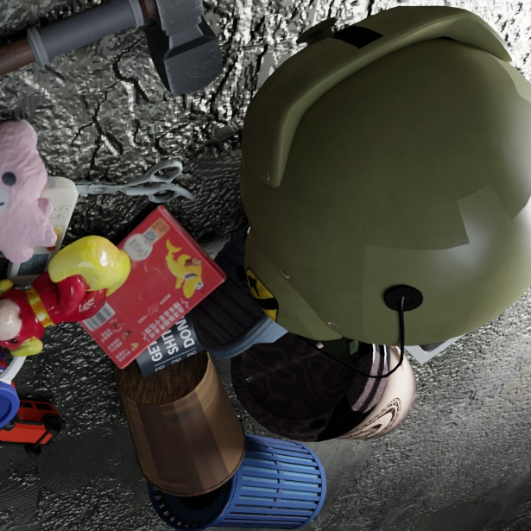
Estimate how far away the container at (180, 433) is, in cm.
87.9
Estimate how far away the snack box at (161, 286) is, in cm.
72.8
